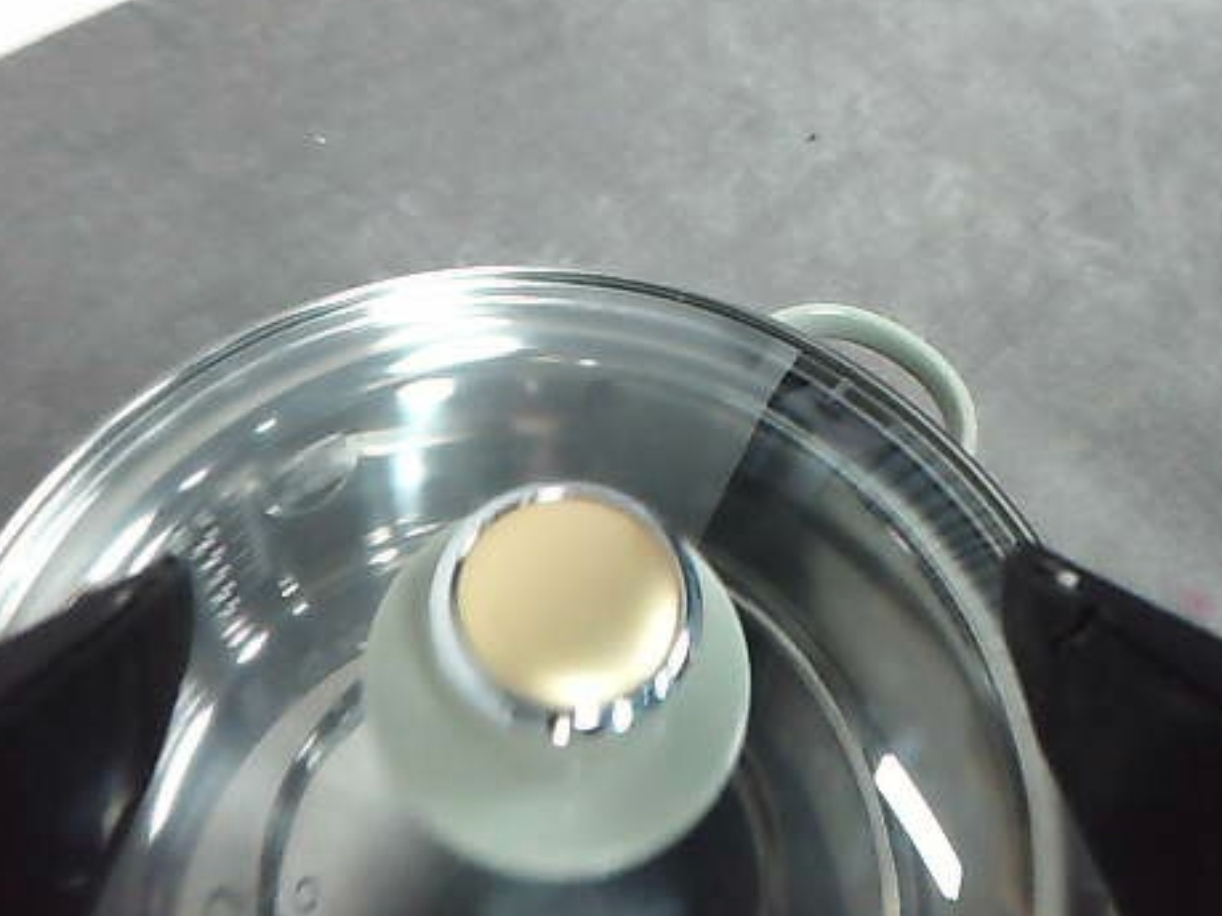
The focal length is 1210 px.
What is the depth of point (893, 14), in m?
0.628
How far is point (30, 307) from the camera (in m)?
0.466
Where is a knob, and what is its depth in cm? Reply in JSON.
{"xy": [563, 669], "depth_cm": 19.7}
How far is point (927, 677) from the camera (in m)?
0.295
